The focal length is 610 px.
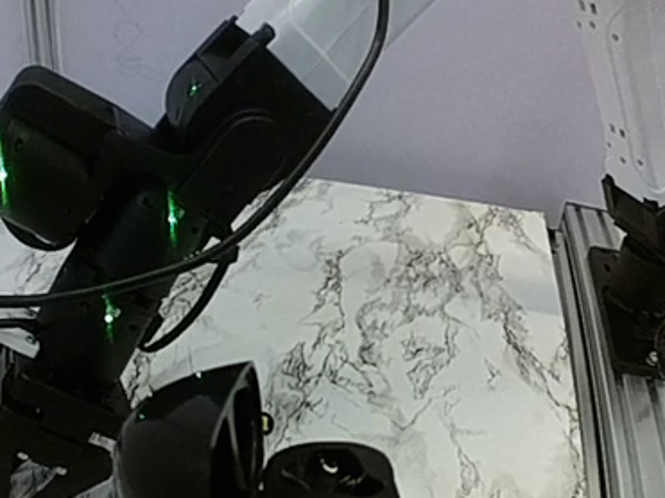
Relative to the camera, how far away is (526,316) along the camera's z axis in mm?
504

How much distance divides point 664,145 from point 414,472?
0.289 meters

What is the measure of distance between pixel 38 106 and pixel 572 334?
44.0cm

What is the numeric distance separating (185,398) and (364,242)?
52.2 cm

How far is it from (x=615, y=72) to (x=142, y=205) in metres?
0.305

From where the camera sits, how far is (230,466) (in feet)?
0.241

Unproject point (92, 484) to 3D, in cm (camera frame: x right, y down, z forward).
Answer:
(-12.4, 12.0, 27.8)

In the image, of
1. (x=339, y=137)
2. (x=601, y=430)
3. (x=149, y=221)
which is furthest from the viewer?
(x=339, y=137)

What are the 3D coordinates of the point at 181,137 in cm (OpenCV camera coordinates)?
(-6.6, -5.0, 25.9)

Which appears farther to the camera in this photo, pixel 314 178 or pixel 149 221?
pixel 314 178

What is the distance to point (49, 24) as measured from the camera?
2.466 feet

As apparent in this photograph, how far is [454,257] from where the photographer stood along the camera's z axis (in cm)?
58.4

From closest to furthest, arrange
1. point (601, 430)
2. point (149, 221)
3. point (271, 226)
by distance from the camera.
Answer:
point (149, 221), point (601, 430), point (271, 226)

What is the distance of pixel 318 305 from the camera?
50.3 cm

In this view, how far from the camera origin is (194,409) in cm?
7.4

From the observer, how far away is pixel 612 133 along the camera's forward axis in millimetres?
415

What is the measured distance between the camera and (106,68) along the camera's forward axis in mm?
781

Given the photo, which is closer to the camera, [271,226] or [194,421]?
[194,421]

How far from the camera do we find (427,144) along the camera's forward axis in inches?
28.84

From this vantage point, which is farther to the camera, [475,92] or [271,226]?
[475,92]

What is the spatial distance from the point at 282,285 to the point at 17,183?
0.304 m

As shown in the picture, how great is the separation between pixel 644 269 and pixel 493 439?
0.725 ft

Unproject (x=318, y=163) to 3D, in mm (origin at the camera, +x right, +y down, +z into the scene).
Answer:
(-19, -111, 783)
